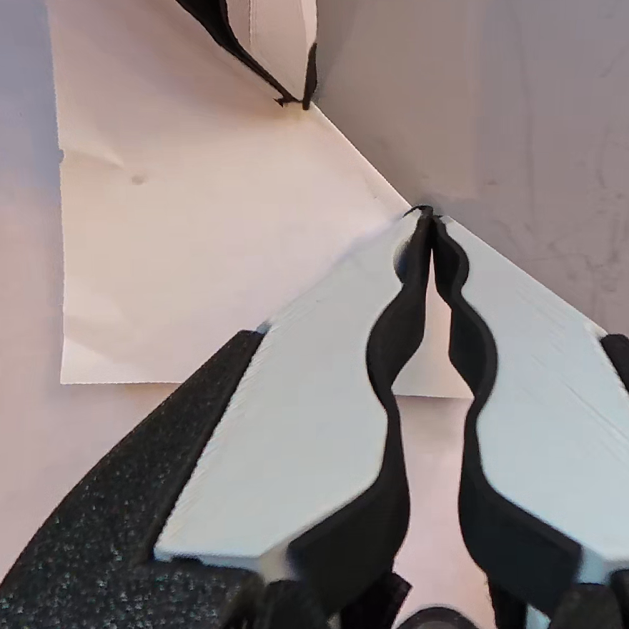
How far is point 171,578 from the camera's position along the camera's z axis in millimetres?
68

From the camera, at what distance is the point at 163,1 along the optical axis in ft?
0.419

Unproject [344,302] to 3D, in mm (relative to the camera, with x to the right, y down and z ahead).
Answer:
(7, -2, 105)

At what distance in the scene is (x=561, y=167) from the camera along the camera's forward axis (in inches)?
5.49

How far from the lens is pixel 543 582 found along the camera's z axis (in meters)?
0.066

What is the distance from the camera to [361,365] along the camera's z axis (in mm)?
90

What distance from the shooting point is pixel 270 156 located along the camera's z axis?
0.514ft

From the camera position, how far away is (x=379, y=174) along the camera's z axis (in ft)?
0.494

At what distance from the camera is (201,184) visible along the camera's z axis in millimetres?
162

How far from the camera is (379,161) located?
150 millimetres
